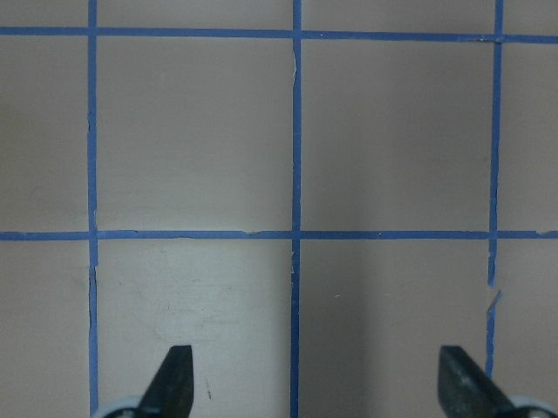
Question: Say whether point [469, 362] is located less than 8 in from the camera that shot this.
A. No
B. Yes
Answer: B

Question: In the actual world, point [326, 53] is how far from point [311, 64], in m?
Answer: 0.022 m

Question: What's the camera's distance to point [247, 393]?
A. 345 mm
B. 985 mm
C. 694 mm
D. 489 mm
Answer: D

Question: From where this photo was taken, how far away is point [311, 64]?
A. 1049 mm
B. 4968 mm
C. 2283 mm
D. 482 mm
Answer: D

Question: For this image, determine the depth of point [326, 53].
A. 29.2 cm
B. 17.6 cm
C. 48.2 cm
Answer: C

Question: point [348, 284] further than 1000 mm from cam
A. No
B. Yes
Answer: A

